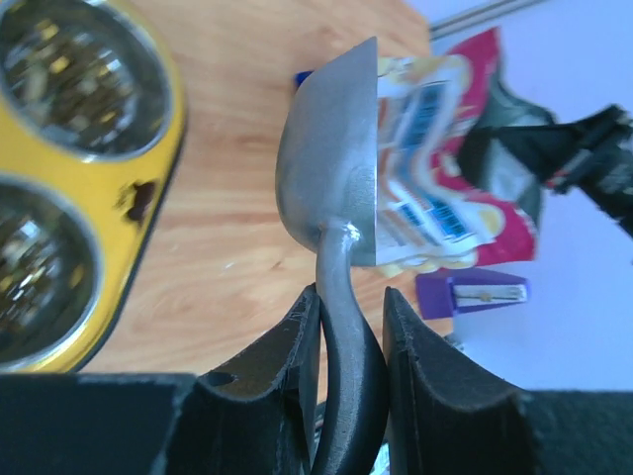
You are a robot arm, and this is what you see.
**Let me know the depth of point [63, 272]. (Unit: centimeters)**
About 36.5 cm.

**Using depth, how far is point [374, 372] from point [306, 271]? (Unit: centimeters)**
Straight line: 50.2 cm.

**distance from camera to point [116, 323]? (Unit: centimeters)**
About 41.0 cm.

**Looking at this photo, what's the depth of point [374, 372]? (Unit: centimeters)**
It's about 10.7 cm away.

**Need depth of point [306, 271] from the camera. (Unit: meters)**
Roughly 0.608 m from the viewpoint.

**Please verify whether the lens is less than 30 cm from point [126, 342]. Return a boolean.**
false

